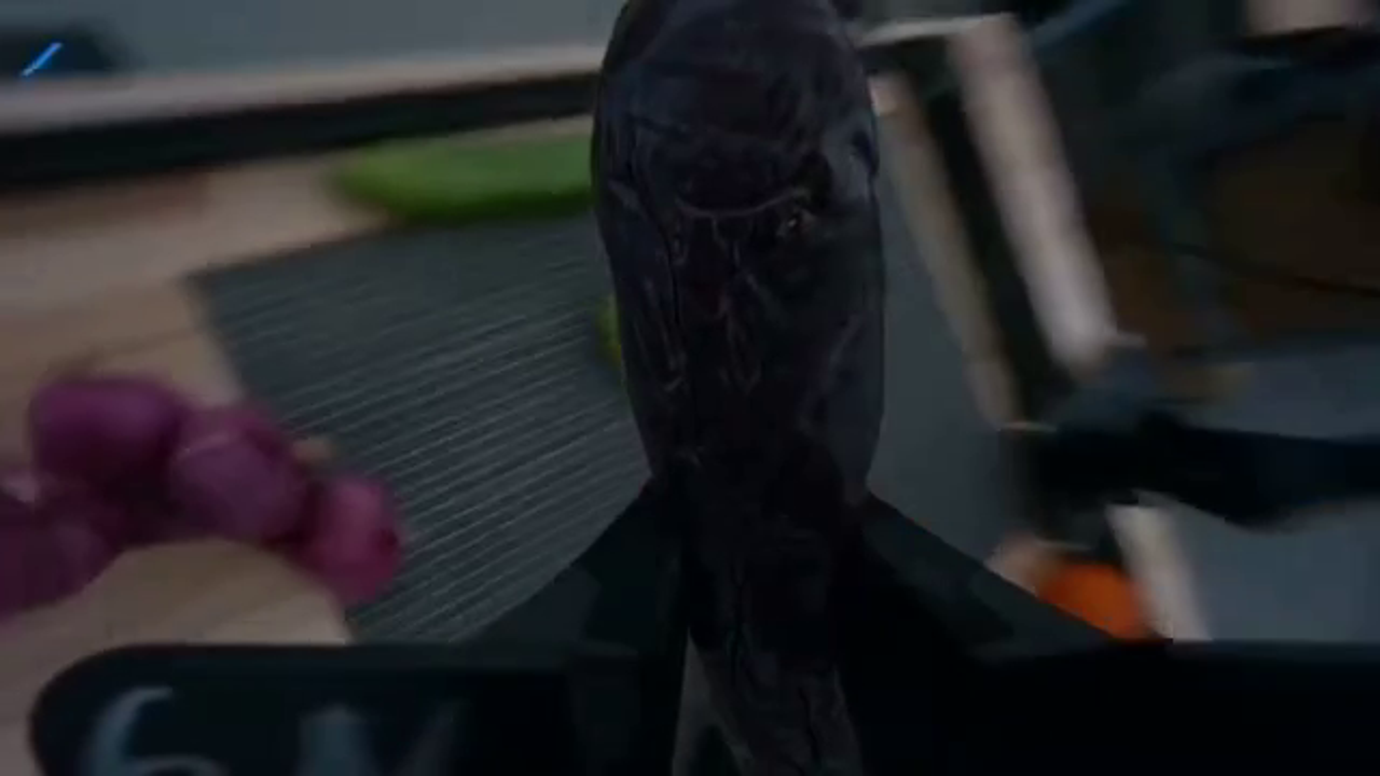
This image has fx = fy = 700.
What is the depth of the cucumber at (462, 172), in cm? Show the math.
True size ≈ 4.3 cm
Edge pixels: (458, 134), (469, 221)
Apparent size = √((469 − 458)² + (221 − 134)²) = 88 px
Depth = focal length × true size / apparent size = 700 × 4.3 / 88 = 34.2 cm
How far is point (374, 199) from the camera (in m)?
0.32
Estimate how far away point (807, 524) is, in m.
0.09
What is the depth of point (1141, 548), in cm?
63.4
